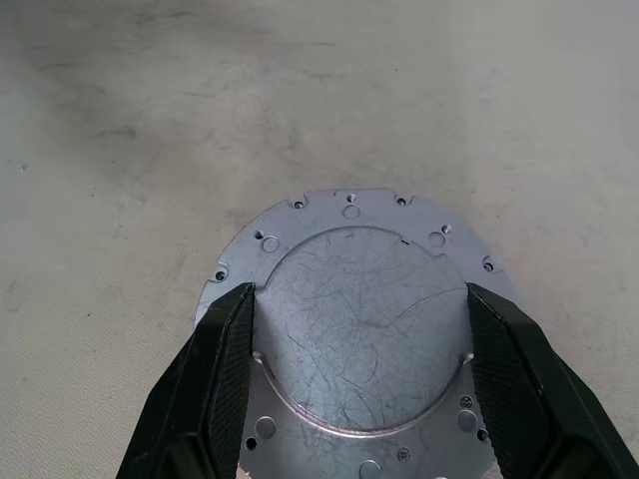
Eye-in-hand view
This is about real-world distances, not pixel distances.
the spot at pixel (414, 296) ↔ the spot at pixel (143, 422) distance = 6.6 centimeters.
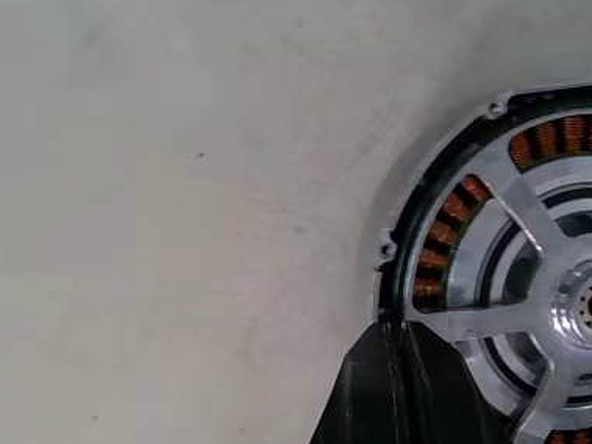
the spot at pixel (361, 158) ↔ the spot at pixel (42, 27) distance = 7.4 centimeters.
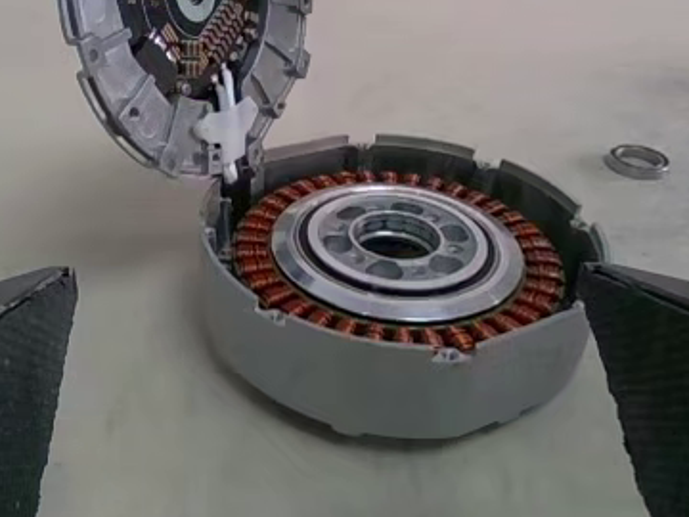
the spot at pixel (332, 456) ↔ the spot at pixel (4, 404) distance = 8.1 centimeters.
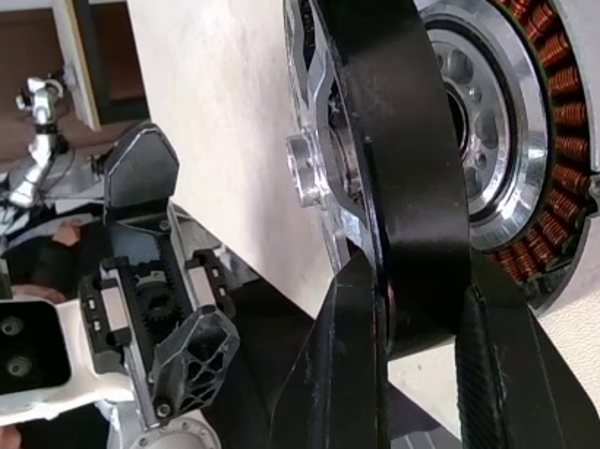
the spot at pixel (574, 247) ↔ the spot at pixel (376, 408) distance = 5.8 centimeters.
